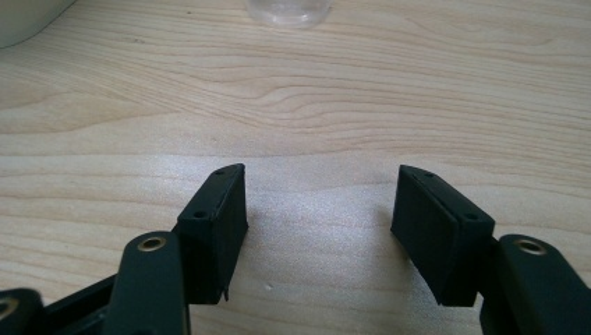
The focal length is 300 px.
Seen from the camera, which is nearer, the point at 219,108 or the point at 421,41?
the point at 219,108

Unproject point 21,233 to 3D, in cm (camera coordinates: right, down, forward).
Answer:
(-9.6, 2.3, 10.6)

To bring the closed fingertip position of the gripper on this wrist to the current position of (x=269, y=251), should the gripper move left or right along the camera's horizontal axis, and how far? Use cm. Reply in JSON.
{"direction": "left", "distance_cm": 1.7}

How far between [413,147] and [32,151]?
15.7cm

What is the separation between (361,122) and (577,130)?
96 millimetres

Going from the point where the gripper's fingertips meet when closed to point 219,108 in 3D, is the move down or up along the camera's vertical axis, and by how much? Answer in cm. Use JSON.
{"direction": "up", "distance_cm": 3.5}

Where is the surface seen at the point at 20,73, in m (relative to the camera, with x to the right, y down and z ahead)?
(-0.133, -0.046, 0.146)

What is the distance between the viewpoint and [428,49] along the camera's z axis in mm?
159

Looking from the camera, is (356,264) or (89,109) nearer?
(356,264)

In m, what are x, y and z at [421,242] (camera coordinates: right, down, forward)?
(0.033, 0.019, 0.078)

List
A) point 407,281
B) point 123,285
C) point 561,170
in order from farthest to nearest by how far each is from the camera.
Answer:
point 561,170 > point 407,281 > point 123,285

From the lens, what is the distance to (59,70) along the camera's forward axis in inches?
5.81

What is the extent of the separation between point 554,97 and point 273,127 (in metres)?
0.134

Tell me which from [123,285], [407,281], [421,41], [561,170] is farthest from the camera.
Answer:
[421,41]

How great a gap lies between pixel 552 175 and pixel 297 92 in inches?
4.39

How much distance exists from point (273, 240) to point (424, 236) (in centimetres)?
5.0

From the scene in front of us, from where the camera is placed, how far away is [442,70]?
151mm

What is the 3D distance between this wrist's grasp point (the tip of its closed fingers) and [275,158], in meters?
0.023

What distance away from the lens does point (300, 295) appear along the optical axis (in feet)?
0.317

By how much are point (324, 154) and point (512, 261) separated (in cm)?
7.7

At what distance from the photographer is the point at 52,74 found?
14.6 cm

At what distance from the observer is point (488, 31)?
0.167 m

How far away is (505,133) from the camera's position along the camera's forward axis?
0.132m

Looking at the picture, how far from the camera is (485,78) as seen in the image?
14.8 cm

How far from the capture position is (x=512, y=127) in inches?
5.25

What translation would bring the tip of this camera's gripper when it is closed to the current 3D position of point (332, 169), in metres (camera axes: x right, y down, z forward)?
(0.006, -0.008, 0.008)

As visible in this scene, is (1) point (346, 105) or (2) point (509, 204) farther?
(1) point (346, 105)
